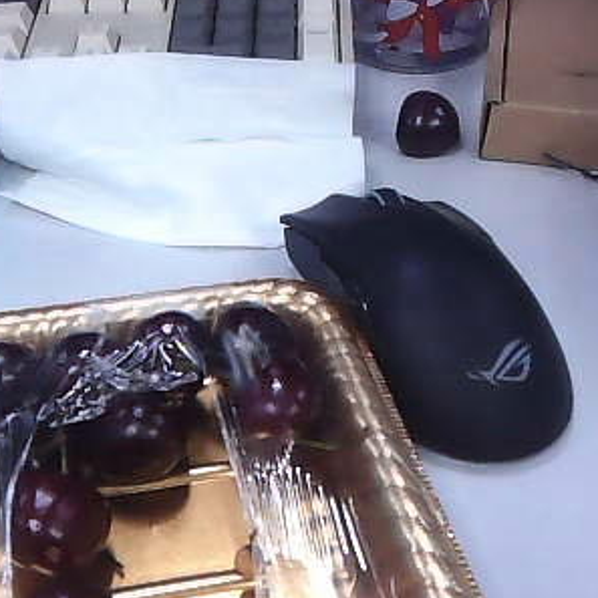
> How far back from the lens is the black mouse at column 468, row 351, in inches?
10.9 in.
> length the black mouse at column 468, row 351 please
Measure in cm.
10.7 cm.
